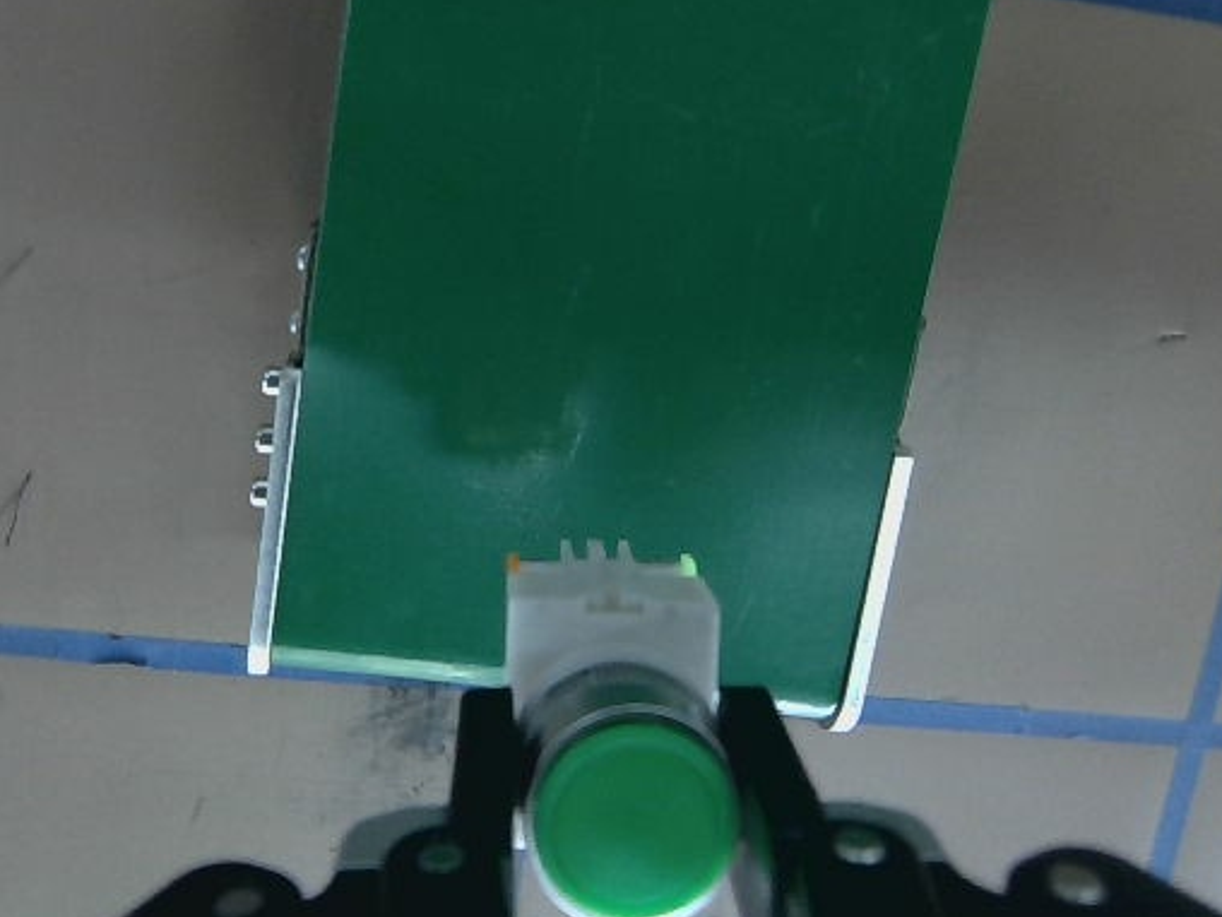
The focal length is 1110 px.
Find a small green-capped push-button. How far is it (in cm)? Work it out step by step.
Position in the image: (633, 809)
Opposite edges: (532, 823), (737, 823)
Apparent size = 737 - 532 = 205 px
Real size ≈ 2.5 cm
Depth = focal length * real size / apparent size = 1110 * 2.5 / 205 = 13.5 cm
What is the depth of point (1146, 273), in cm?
35.7
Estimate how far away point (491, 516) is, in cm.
27.7
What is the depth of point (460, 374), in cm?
26.9
